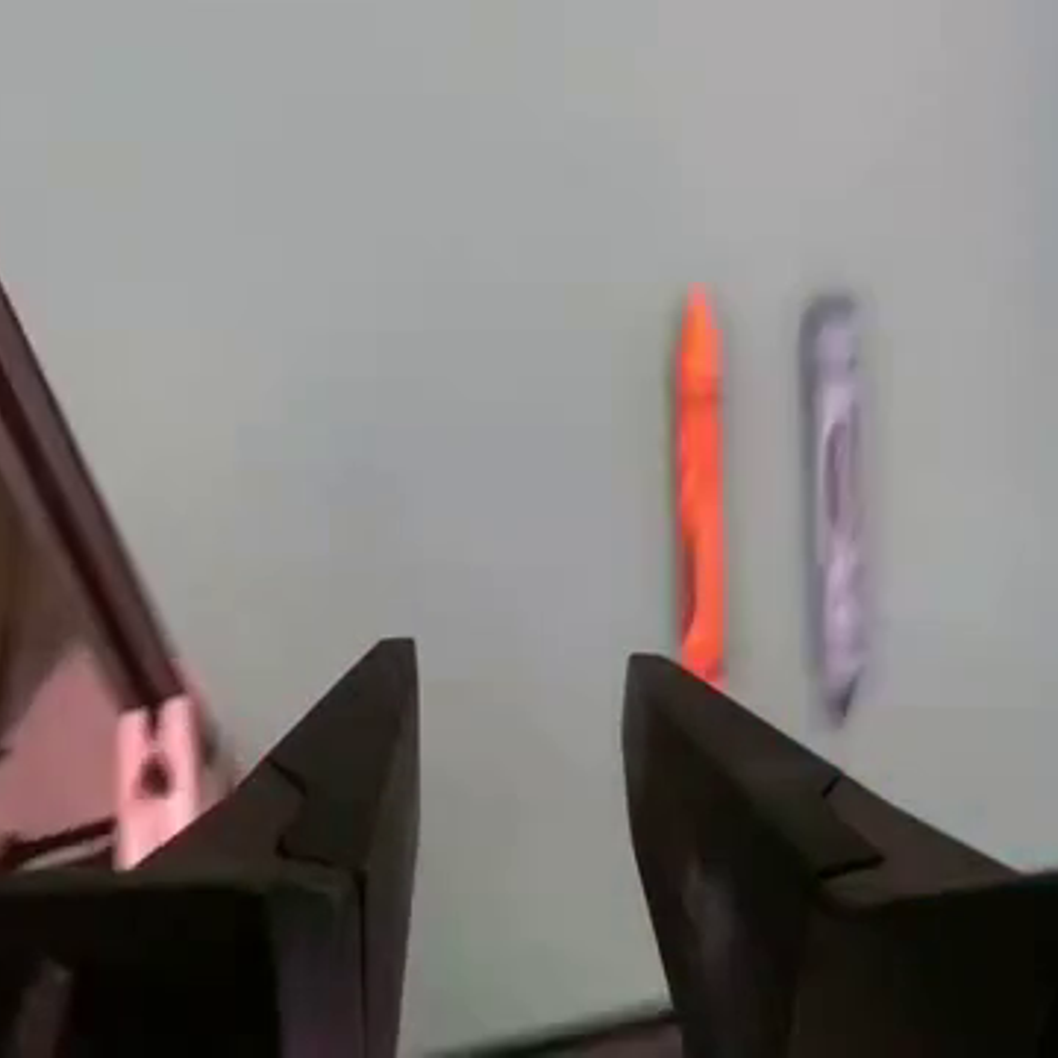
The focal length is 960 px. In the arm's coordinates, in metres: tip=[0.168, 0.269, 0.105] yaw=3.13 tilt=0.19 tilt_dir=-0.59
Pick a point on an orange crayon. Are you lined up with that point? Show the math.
Orange crayon: at (700, 483)
Spot straight below the gripper: (567, 497)
Offset right in the picture ~ 0.028 m
Offset up in the picture ~ 0.004 m
Picture right, in the arm's axes = (cos(yaw), sin(yaw)) = (cos(3.13), sin(3.13)) = (-1.000, 0.012)
Picture up, in the arm's axes = (-sin(yaw), cos(yaw)) = (-0.012, -1.000)
Move = offset right * picture right + offset up * picture up = 0.028 * (-1.000, 0.012) + 0.004 * (-0.012, -1.000) = (-0.028, -0.004) m
Target = tip + move = (0.168, 0.269) + (-0.028, -0.004) = (0.140, 0.265) m
Distance to move = sqrt((-0.028)**2 + (-0.004)**2) = 0.028 m
Lined up (within 0.02 m)? 0.028 >= 0.02, so no
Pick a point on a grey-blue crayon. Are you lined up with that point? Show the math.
Grey-blue crayon: at (833, 504)
Spot straight below the gripper: (567, 497)
Offset right in the picture ~ 0.056 m
Offset up in the picture ~ 0.001 m
Picture right, in the arm's axes = (cos(yaw), sin(yaw)) = (cos(3.13), sin(3.13)) = (-1.000, 0.012)
Picture up, in the arm's axes = (-sin(yaw), cos(yaw)) = (-0.012, -1.000)
Move = offset right * picture right + offset up * picture up = 0.056 * (-1.000, 0.012) + 0.001 * (-0.012, -1.000) = (-0.056, 0.000) m
Target = tip + move = (0.168, 0.269) + (-0.056, 0.000) = (0.112, 0.269) m
Distance to move = sqrt((-0.056)**2 + 0.000**2) = 0.056 m
Lined up (within 0.02 m)? 0.056 >= 0.02, so no
